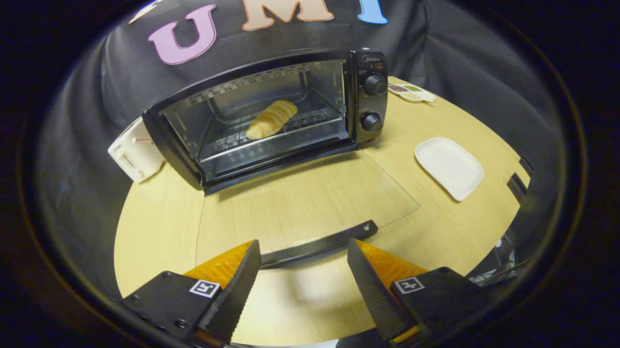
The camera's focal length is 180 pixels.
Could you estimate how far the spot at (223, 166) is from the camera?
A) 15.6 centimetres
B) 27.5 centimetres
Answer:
B
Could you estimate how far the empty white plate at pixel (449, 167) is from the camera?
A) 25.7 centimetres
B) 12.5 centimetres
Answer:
A
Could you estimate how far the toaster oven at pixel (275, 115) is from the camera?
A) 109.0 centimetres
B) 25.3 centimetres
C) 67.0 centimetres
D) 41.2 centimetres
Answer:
B
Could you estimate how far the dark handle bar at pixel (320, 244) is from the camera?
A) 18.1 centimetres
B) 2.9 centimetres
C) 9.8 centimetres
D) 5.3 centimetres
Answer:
A
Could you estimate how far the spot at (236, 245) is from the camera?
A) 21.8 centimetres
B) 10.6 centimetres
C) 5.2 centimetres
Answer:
A
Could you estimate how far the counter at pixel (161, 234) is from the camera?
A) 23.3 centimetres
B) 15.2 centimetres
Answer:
A
